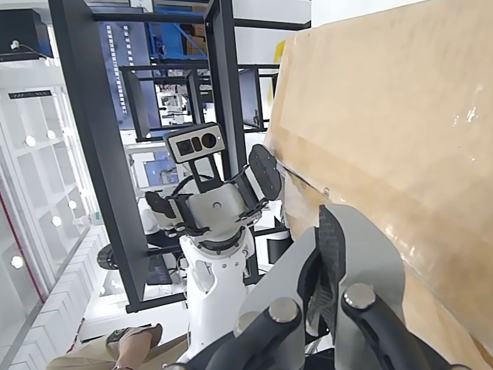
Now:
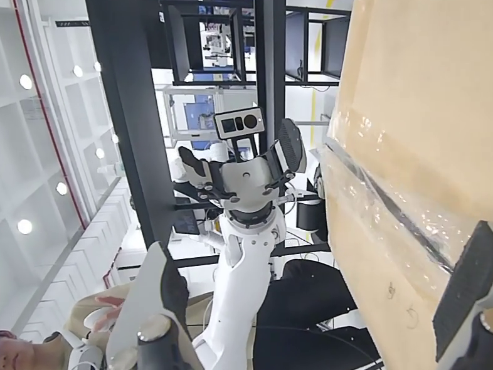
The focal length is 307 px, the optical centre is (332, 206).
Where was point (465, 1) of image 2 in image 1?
[337, 61]
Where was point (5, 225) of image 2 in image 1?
out of view
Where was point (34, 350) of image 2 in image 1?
out of view
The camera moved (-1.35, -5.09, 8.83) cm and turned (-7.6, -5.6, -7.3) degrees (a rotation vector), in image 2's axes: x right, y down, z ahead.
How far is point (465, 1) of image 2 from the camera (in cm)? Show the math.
Same point in image 1: (337, 61)
Lens distortion: too large to triangulate
Depth ≈ 11.8 cm
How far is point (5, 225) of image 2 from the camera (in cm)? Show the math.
Same point in image 1: out of view, so can't triangulate
Depth ≈ 341.6 cm
